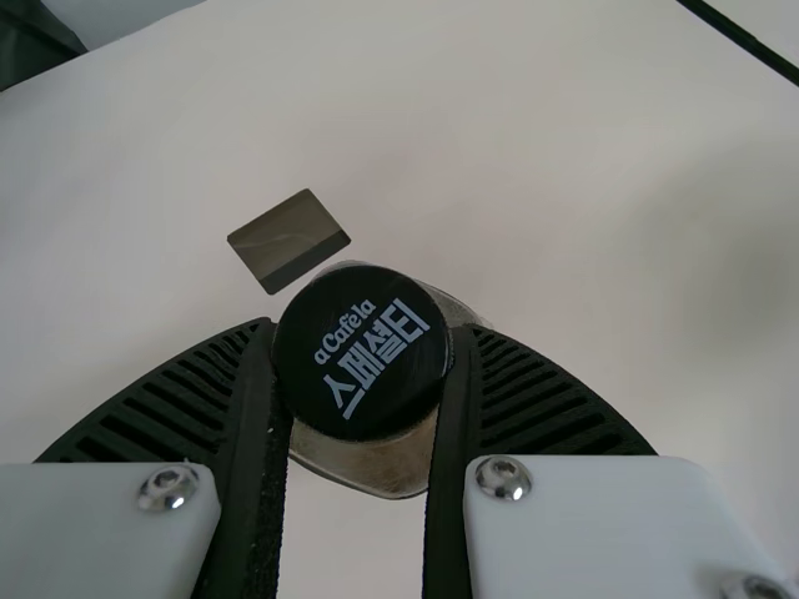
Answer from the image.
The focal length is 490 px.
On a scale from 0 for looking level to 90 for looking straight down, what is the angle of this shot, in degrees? 68 deg
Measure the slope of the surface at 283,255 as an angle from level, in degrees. 0 deg
